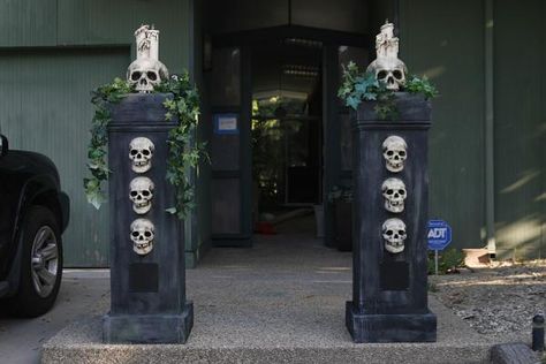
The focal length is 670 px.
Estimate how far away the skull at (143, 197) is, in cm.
443.4
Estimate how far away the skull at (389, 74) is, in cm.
450.8
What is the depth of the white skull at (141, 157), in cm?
443.0
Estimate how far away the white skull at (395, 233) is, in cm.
446.5
